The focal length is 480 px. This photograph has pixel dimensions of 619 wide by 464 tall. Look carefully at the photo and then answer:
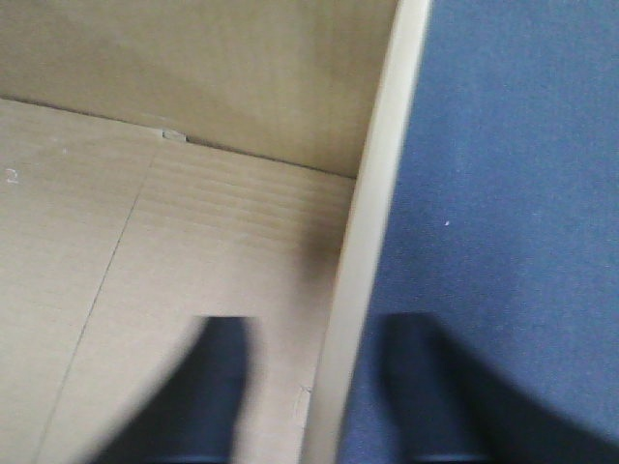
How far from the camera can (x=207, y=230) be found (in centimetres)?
29.4

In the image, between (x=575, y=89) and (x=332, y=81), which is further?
(x=575, y=89)

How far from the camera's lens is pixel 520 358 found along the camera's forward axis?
32.1cm

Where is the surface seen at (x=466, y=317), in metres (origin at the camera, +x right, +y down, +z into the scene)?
(0.107, 0.070, 0.324)

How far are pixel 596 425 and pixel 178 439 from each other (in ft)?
1.084

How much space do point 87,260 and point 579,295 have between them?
1.075ft

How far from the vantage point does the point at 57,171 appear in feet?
1.014

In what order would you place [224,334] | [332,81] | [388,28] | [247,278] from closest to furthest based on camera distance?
[224,334]
[388,28]
[332,81]
[247,278]

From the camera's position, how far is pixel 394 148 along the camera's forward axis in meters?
0.095

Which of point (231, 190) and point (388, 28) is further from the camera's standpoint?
point (231, 190)

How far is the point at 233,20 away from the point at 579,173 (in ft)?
1.033

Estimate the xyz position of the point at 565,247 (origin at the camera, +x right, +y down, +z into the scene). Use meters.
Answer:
(0.185, 0.025, 0.347)

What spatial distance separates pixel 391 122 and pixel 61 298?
0.839 ft

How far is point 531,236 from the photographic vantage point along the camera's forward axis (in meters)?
0.348

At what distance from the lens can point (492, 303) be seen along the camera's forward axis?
33.1 centimetres

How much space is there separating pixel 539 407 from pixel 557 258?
0.996ft

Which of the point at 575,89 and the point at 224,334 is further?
the point at 575,89

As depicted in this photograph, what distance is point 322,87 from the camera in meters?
0.177

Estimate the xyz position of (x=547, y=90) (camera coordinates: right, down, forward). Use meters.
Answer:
(0.190, -0.098, 0.383)

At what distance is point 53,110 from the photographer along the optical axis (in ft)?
1.053

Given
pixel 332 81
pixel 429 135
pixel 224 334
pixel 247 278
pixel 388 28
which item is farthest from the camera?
pixel 429 135

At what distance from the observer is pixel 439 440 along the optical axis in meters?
0.072

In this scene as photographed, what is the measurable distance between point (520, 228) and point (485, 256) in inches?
1.41
